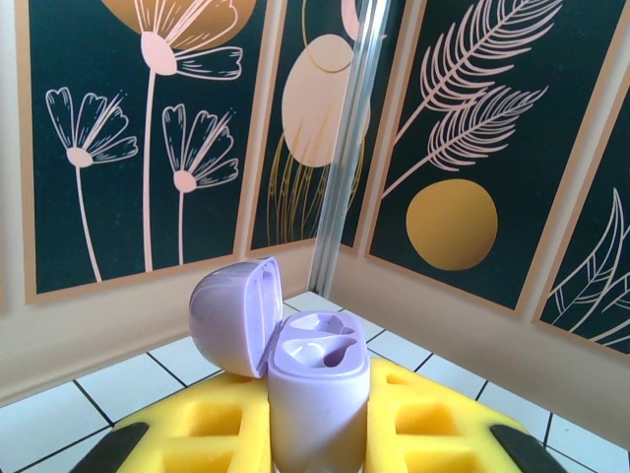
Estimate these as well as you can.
Input: The surface at x=433, y=428 — depth?
Output: 0.070m.
Input: Compare the lavender charging case at x=320, y=379 with the surface at x=412, y=181: which one is closer to the camera?
Output: The lavender charging case at x=320, y=379.
Input: Tell me if the surface at x=184, y=193 is farther away than the surface at x=140, y=37. True or false?
Output: True.
